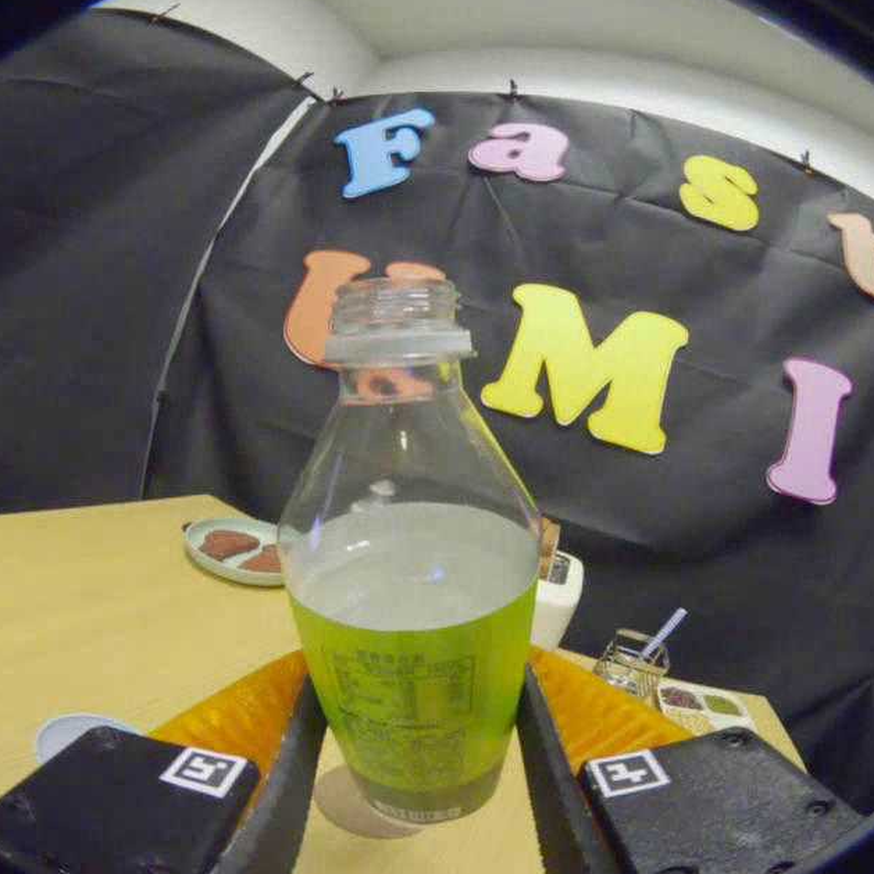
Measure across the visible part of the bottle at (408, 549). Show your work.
Physical size ≈ 5.9 cm
Edge pixels: (279, 538), (536, 561)
Size in the image = √((536 - 279)² + (561 - 538)²) = 258 px
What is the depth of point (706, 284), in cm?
64.1
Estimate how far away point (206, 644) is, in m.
0.416
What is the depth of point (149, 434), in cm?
93.7
